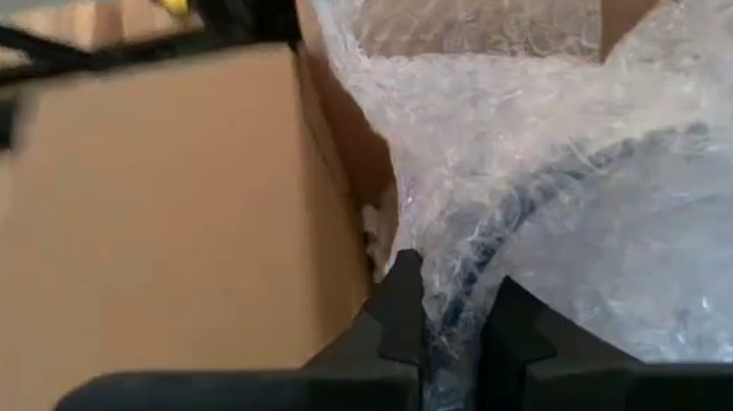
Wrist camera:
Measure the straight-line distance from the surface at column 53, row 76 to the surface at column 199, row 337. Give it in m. It's about 0.548 meters.
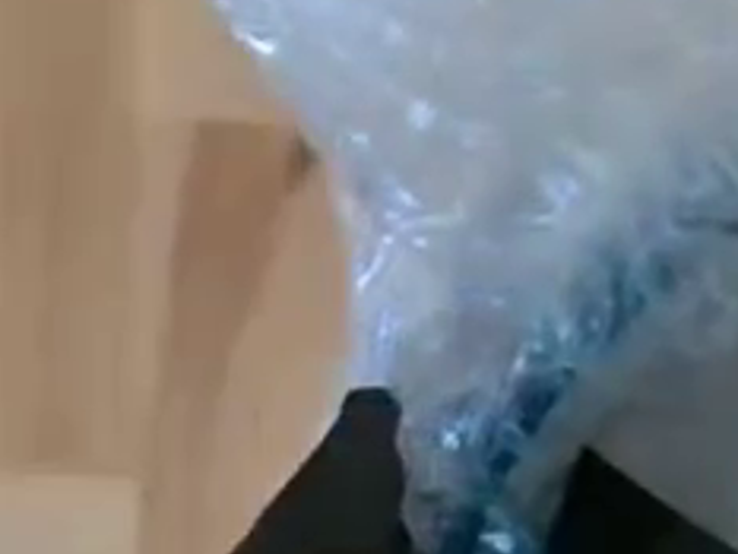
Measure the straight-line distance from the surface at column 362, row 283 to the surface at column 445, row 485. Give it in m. It's about 0.110 meters.
